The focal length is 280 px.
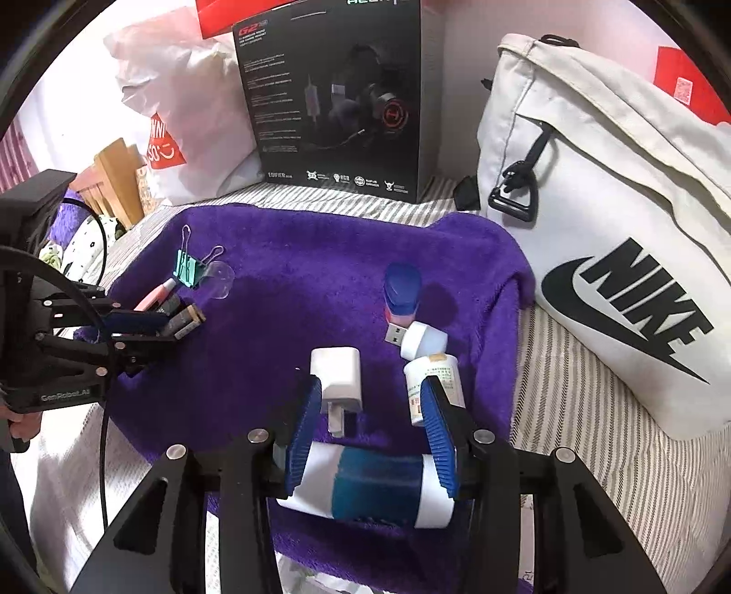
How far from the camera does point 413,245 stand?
19.6 centimetres

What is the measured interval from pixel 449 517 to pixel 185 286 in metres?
0.27

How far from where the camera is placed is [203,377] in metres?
0.17

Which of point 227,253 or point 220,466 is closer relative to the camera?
point 220,466

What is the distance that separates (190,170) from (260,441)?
1.168 feet

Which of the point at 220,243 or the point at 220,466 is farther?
the point at 220,243

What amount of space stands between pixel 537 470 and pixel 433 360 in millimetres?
79

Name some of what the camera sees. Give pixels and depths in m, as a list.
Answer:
- white-and-teal cylinder (366,485): 0.096 m

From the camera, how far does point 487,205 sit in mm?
184

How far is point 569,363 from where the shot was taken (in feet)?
0.53

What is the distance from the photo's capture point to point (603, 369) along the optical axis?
154 millimetres

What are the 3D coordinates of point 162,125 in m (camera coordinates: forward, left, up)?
(0.199, 0.236, 0.210)

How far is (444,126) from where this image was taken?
10.77 inches

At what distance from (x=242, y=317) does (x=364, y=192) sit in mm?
194

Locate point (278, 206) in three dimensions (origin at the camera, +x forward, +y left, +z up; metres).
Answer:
(0.298, 0.107, 0.121)

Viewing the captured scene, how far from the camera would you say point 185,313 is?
0.575 ft

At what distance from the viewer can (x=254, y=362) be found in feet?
0.56

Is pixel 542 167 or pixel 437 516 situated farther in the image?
pixel 542 167
